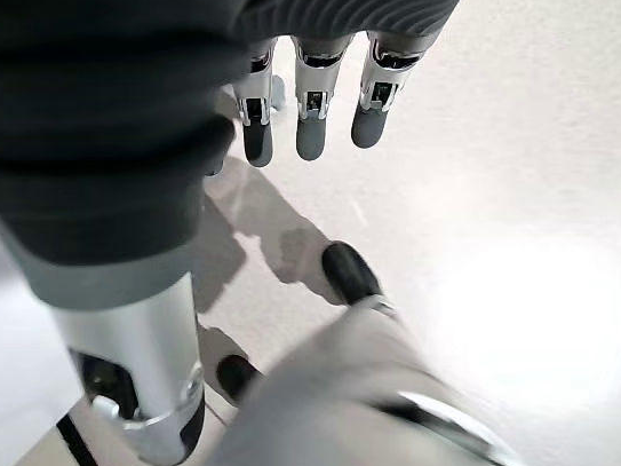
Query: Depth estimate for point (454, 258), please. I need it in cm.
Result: 54.1
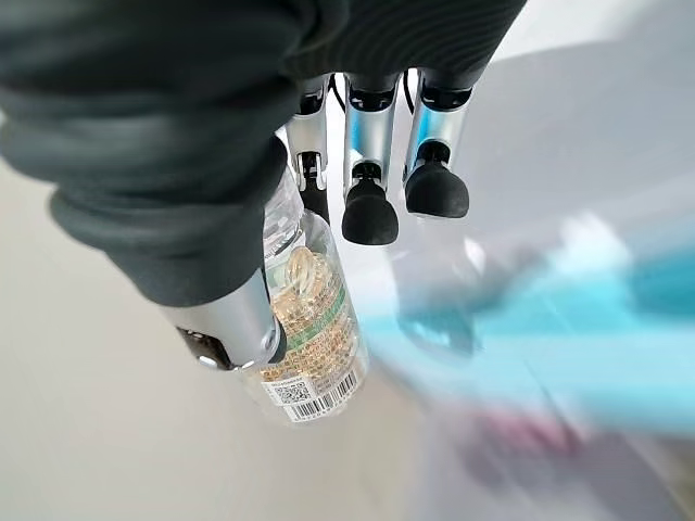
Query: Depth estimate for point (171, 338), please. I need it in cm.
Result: 48.2
